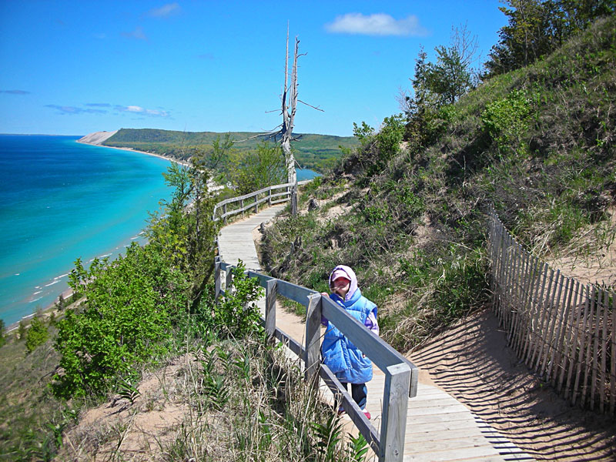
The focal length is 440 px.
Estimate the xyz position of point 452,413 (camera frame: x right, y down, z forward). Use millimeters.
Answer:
(1406, 1774, 4316)

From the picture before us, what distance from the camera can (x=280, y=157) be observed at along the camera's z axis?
27.2m

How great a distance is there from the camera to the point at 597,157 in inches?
321

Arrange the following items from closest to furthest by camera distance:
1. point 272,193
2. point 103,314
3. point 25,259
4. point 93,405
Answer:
point 93,405 < point 103,314 < point 272,193 < point 25,259

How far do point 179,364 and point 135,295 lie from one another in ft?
6.81

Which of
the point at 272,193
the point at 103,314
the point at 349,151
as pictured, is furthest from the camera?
the point at 272,193

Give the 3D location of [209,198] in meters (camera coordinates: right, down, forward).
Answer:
(-3.13, -1.04, 14.15)

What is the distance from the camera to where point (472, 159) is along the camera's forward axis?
38.0ft

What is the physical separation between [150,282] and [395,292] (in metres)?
4.39

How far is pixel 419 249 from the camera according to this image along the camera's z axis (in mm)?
9234

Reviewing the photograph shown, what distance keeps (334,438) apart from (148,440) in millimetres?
1348

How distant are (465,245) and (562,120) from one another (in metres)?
4.20

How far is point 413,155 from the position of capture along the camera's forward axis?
1446cm

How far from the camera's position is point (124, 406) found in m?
4.03

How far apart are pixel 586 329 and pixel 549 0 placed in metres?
21.0

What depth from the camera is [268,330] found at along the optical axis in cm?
481

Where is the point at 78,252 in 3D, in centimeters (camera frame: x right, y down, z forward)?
(-2189, 210, 4234)

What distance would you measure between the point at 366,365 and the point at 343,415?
0.47 m

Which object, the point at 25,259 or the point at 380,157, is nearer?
the point at 380,157

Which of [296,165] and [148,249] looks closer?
[148,249]

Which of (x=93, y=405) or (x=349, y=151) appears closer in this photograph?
(x=93, y=405)

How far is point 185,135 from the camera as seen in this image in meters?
14.6

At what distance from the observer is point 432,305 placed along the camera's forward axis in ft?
23.0
